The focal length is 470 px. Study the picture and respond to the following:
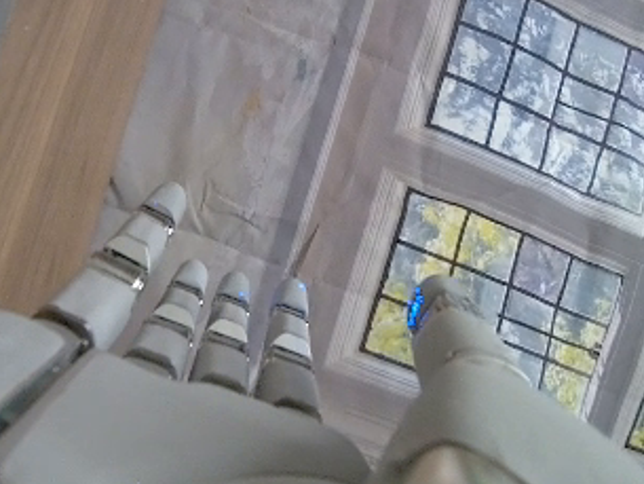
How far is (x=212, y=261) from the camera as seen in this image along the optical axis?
45.9 cm

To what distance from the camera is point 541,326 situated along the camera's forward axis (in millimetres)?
539

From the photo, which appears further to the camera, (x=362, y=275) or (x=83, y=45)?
(x=362, y=275)

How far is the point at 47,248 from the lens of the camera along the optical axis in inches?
12.79

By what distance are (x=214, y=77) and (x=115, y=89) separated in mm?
122

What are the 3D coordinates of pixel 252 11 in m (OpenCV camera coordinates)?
(-0.077, -0.221, 0.501)

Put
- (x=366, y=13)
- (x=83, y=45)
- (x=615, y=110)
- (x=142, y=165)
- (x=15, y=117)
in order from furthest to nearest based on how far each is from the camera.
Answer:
1. (x=615, y=110)
2. (x=366, y=13)
3. (x=142, y=165)
4. (x=83, y=45)
5. (x=15, y=117)

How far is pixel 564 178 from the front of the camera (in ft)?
1.840

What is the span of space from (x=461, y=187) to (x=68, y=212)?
385 mm

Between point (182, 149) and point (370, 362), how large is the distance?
276 millimetres

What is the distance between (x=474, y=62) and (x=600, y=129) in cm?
16.2

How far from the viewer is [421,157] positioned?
0.516 metres

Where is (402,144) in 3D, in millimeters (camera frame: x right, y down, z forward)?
(78, -91, 513)

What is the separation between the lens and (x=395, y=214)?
1.648 ft

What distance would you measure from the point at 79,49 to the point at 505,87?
43.3 cm

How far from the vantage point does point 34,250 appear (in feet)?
0.985

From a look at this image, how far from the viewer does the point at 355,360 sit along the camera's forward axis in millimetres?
478

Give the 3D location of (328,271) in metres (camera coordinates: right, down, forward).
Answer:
(0.003, 0.029, 0.480)

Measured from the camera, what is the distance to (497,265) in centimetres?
52.7

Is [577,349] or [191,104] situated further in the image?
[577,349]

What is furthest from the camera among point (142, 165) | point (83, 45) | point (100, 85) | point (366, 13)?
point (366, 13)

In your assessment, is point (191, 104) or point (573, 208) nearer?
point (191, 104)

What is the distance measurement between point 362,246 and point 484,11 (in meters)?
0.271
